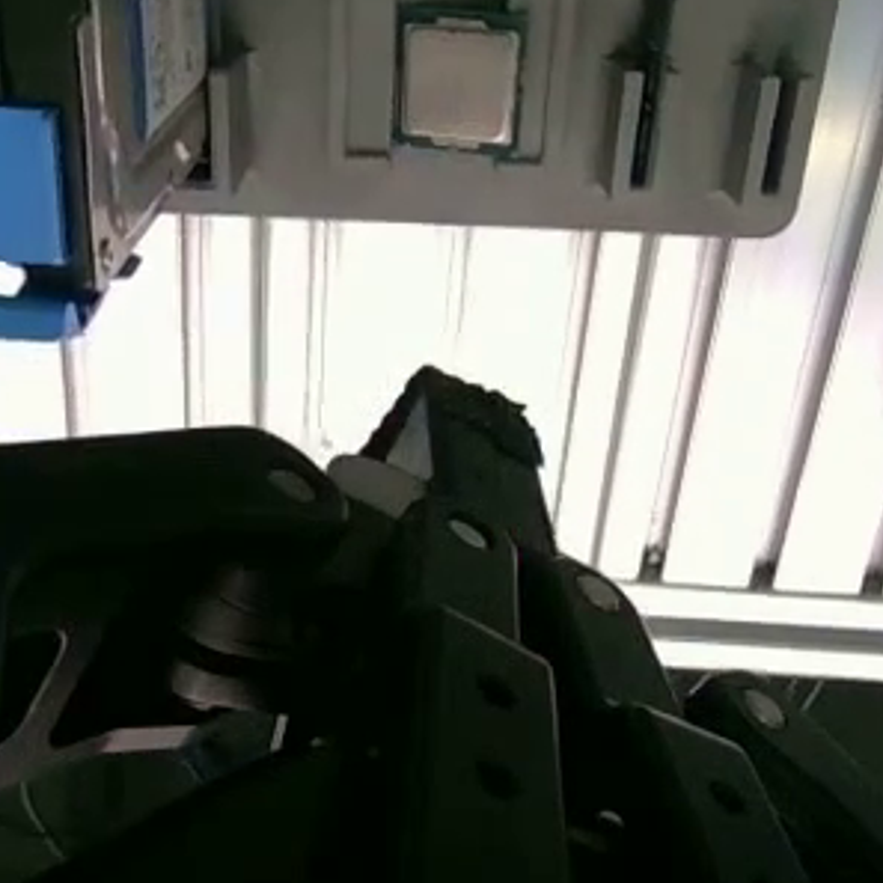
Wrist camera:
(1) What gripper opening do I need for the small chip near 456,60? Answer in a sentence.
Solution: Edge to edge, the small chip near 456,60 spans 3.1 centimetres.
(2) What is the distance between the camera and the small chip near 456,60? Answer in a sentence.
Solution: The range from the camera to the small chip near 456,60 is 32.0 centimetres.
